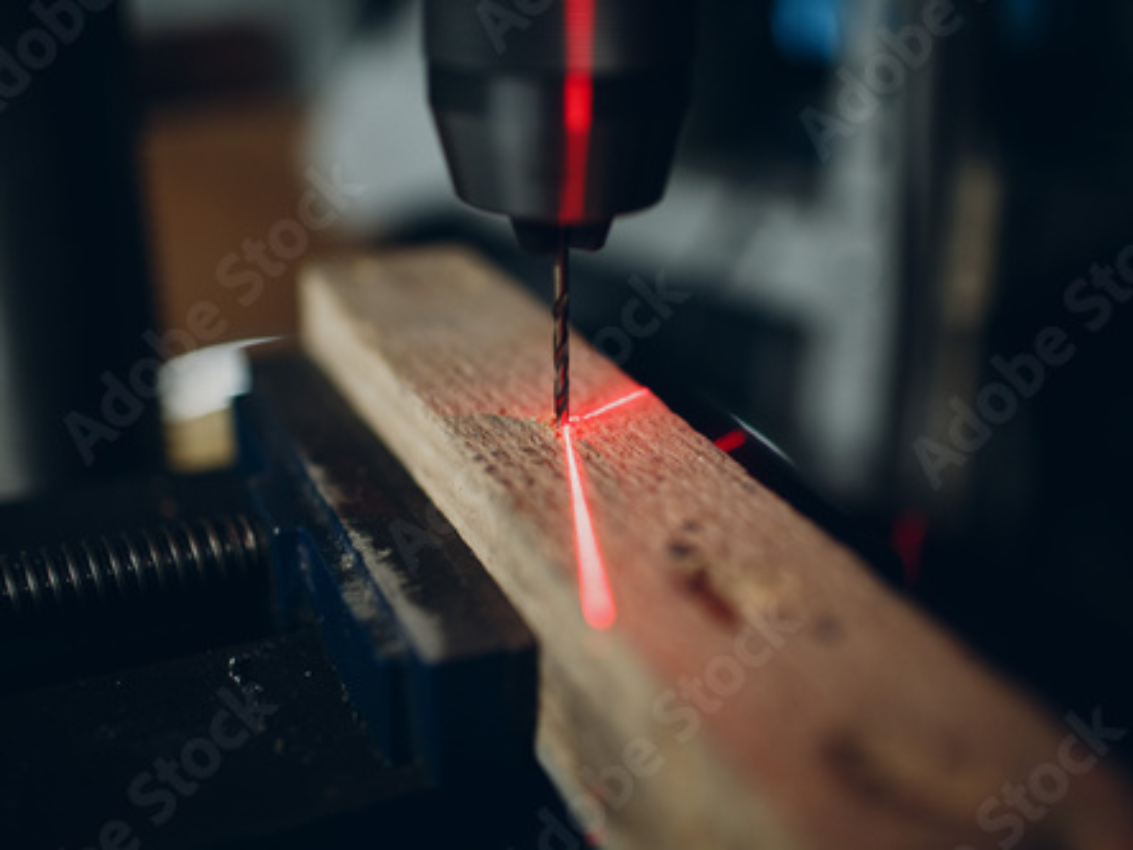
Relative to the camera, the drill bit sits at a depth of 33.1 cm.
Measured point to point, point <340, 478> and the drill bit at <562, 335> are 6.0 cm apart.
Taking depth into account, point <187, 708> and point <407, 631> are 5.1 cm apart.
The distance from the camera to point <187, 708> is 31.6 cm.
